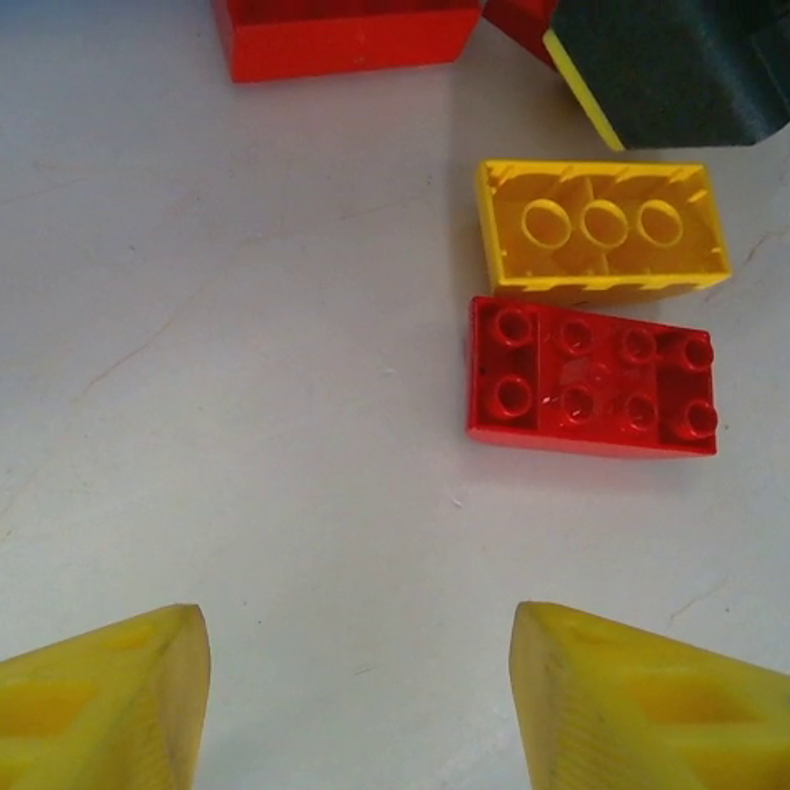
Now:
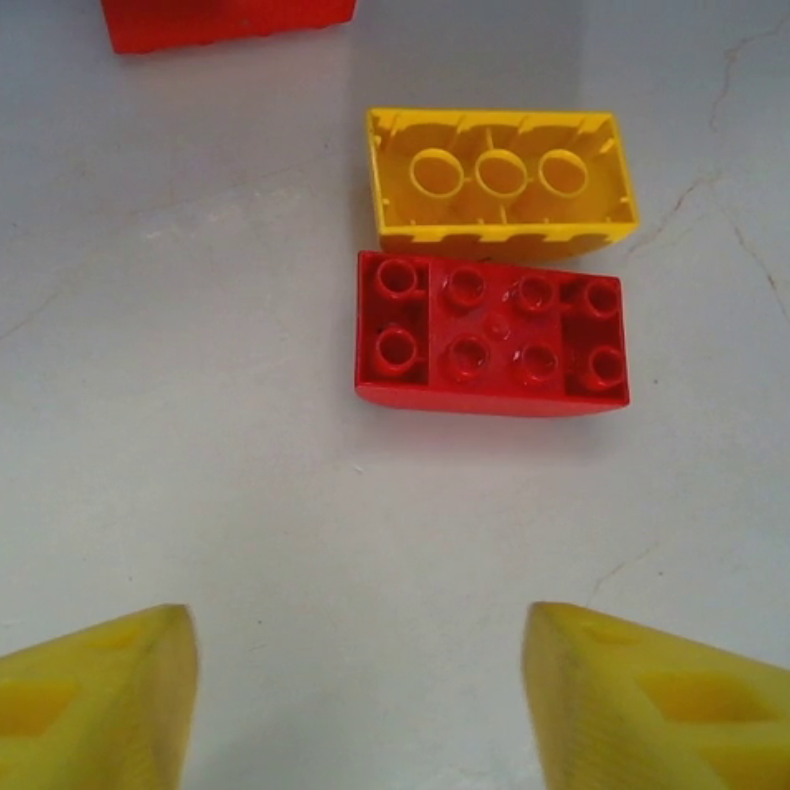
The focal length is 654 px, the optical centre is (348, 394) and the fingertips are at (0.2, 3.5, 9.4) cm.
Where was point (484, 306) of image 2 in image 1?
[590, 356]
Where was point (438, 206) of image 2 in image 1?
[547, 255]
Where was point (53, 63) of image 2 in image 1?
[169, 87]
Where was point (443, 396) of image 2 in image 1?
[550, 441]
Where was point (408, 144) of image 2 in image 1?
[518, 194]
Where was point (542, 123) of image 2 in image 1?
[639, 173]
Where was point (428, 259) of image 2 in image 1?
[535, 306]
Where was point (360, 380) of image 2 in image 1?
[474, 423]
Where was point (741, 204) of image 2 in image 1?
out of view
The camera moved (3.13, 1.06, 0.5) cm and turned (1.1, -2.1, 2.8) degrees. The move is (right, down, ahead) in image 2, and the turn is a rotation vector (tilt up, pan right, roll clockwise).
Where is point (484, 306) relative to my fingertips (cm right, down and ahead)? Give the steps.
Match in image 1: (590, 356)
Lens distortion: small
With the camera's turn undone = (590, 356) rotated by (-1.1, 2.1, -2.8) degrees = (615, 356)
Parallax in x = 615 - 484 = 131 px
Pixels from centre = 615 - 348 = 267 px
Depth = (focal length * move right - pixels from centre * move ahead) / parallax = (654 * 3.13 - 267 * 0.5) / 131 = (2047.02 - 133.5) / 131 = 1913.52 / 131 = 14.6 cm
Right of the camera = (x - centre x) * depth / focal length = (484 - 348) * 14.6 / 654 = 3.0 cm
Down from the camera = (y - centre y) * depth / focal length = (306 - 394) * 14.6 / 654 = -2.0 cm
Offset = (right, down, depth) - fingertips = (3.0, -2.0, 14.6) - (0.2, 3.5, 9.4) = (2.8, -5.5, 5.2) cm
Between the fingers? no
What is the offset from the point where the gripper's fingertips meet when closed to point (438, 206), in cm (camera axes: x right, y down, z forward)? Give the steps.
Match in image 1: (547, 255)
Lens distortion: small
With the camera's turn undone = (547, 255) rotated by (-1.1, 2.1, -2.8) degrees = (566, 256)
Parallax in x = 566 - 438 = 128 px
Pixels from centre = 566 - 348 = 218 px
Depth = (focal length * move right - pixels from centre * move ahead) / parallax = (654 * 3.13 - 218 * 0.5) / 128 = (2047.02 - 109) / 128 = 1938.02 / 128 = 15.1 cm
Right of the camera = (x - centre x) * depth / focal length = (438 - 348) * 15.1 / 654 = 2.1 cm
Down from the camera = (y - centre y) * depth / focal length = (206 - 394) * 15.1 / 654 = -4.3 cm
Offset = (right, down, depth) - fingertips = (2.1, -4.3, 15.1) - (0.2, 3.5, 9.4) = (1.9, -7.8, 5.7) cm
Between the fingers? no
